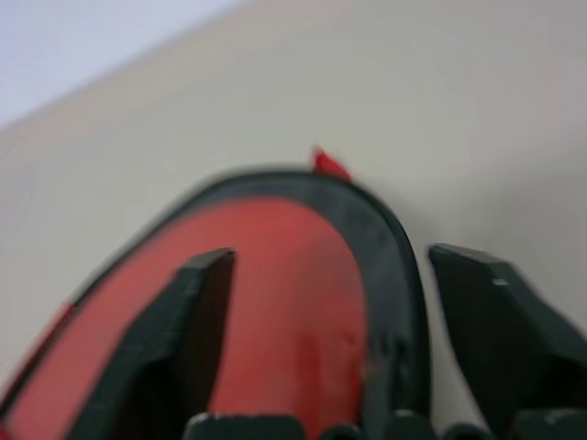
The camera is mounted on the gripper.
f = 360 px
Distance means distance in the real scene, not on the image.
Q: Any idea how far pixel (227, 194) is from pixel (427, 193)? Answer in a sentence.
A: The segment joining pixel (227, 194) and pixel (427, 193) has a length of 10.6 cm.
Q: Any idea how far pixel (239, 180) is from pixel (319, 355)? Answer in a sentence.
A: The segment joining pixel (239, 180) and pixel (319, 355) has a length of 11.3 cm.
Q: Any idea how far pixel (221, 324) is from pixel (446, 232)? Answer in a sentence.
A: The segment joining pixel (221, 324) and pixel (446, 232) has a length of 10.6 cm.
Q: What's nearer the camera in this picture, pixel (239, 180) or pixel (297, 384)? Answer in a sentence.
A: In the comparison between pixel (239, 180) and pixel (297, 384), the closer to the camera is pixel (297, 384).
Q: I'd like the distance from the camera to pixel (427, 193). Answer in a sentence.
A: Pixel (427, 193) has a depth from the camera of 16.5 cm.
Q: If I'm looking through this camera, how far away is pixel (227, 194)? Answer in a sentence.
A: Relative to the camera, pixel (227, 194) sits at a depth of 20.5 cm.
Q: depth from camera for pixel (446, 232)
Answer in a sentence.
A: The distance from the camera to pixel (446, 232) is 15.1 cm.
